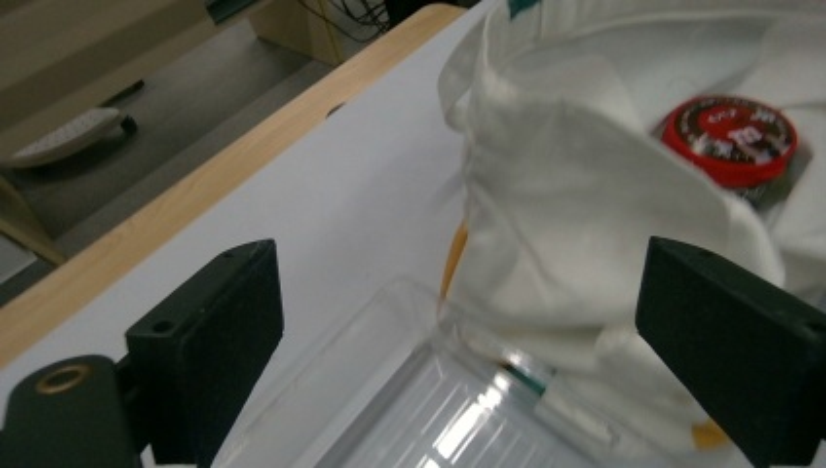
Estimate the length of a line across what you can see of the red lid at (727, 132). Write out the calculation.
Physical span ~ 6.6 cm
Endpoints: (687, 102), (784, 174)
Span in pixels = sqrt((784 - 687)**2 + (174 - 102)**2) = 121 px
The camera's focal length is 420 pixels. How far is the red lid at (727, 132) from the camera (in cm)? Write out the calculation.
Depth = focal length * physical span / span in pixels = 420 * 6.6 / 121 = 22.9 cm
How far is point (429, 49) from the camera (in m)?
0.491
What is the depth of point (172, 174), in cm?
143.2
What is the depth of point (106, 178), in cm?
148.2
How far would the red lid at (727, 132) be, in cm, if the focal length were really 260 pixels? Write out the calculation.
Depth = focal length * physical span / span in pixels = 260 * 6.6 / 121 = 14.2 cm
